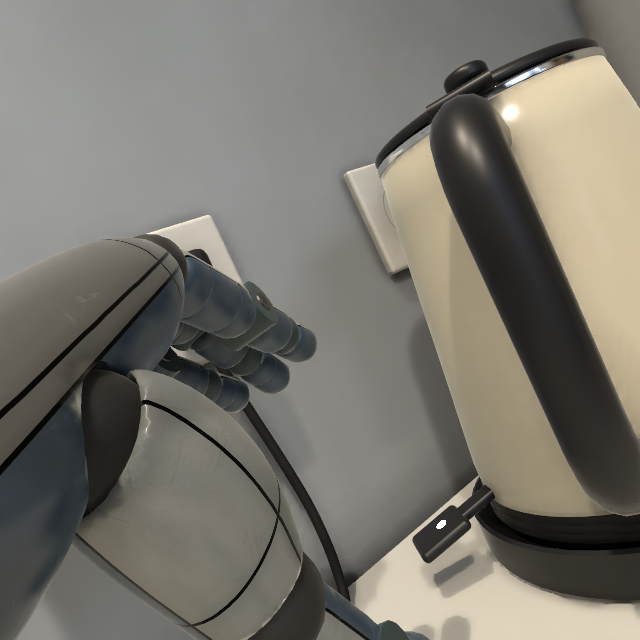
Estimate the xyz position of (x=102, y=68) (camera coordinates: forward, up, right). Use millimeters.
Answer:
(340, 155, -134)

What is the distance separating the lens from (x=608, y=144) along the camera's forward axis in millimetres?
225

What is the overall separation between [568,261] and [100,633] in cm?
28.2

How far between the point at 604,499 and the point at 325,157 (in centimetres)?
30.9

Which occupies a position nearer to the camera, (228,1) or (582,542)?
(582,542)

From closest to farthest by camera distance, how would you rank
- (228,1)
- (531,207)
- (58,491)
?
1. (58,491)
2. (531,207)
3. (228,1)

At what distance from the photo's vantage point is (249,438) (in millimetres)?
94

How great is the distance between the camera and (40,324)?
0.258 ft

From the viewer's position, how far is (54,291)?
0.09 m

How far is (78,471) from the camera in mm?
70

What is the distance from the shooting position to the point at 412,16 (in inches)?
19.56

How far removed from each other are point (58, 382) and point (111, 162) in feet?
0.96

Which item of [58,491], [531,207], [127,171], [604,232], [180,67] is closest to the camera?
[58,491]

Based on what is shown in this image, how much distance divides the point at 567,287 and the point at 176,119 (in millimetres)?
280

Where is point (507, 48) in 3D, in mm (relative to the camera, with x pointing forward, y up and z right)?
(560, 275, 190)

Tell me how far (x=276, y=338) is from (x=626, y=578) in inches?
6.73

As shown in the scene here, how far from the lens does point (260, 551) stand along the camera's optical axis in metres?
0.09

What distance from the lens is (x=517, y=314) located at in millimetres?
170

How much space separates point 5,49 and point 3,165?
7.1cm

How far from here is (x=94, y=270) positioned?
98 mm

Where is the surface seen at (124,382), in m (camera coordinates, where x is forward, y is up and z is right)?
(0.084, -0.010, -0.030)

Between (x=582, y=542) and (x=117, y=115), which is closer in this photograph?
(x=582, y=542)

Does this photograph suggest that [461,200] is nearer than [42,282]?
No
